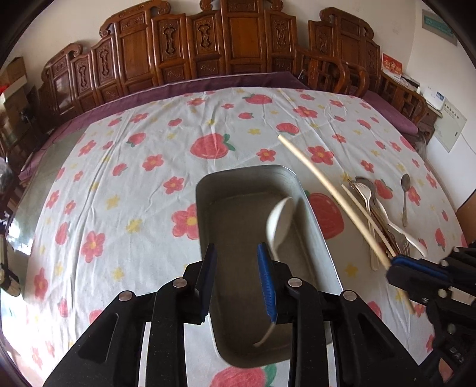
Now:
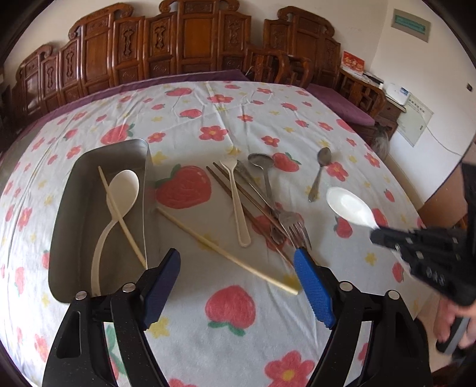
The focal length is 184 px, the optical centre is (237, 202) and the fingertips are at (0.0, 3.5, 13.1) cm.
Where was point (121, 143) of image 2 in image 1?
[255, 168]
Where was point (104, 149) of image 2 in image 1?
[233, 172]
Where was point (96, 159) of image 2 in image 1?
[218, 183]
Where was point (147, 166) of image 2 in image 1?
[299, 196]
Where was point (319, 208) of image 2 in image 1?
[410, 233]
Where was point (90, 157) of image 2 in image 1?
[213, 181]
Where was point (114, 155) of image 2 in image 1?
[241, 179]
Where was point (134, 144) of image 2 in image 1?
[271, 170]
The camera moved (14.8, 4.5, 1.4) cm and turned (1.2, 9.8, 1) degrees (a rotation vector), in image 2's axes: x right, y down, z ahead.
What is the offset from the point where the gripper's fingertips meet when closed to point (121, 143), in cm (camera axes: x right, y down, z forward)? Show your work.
Same point in image 1: (255, 168)
Lens distortion: too large to triangulate
Depth by eye ≈ 21.2 cm
Right of the camera ≈ -16.5 cm
Down from the camera ≈ -8.3 cm
Offset = (right, down, depth) - fingertips = (-16.5, -8.3, 21.2) - (0.0, 3.5, 13.1) = (-16.5, -11.8, 8.1) cm
Between the fingers? no
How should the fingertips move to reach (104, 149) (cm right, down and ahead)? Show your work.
Same point in image 1: (233, 172)
Lens distortion: too large to triangulate
Depth by eye ≈ 20.5 cm
Right of the camera ≈ -19.2 cm
Down from the camera ≈ -7.7 cm
Offset = (right, down, depth) - fingertips = (-19.2, -7.7, 20.5) - (0.0, 3.5, 13.1) = (-19.2, -11.2, 7.4) cm
Between the fingers? no
